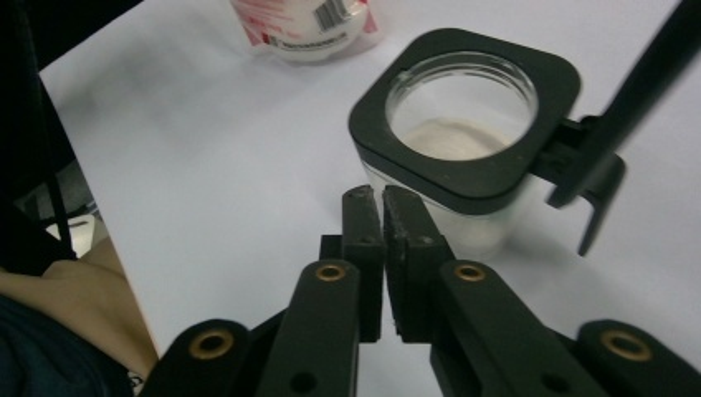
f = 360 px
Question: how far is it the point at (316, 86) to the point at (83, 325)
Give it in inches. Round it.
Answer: 10 in

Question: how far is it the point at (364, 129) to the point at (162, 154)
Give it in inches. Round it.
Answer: 9 in

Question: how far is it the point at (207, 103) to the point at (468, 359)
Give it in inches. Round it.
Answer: 12 in

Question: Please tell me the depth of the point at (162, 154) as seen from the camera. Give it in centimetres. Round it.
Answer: 30 cm

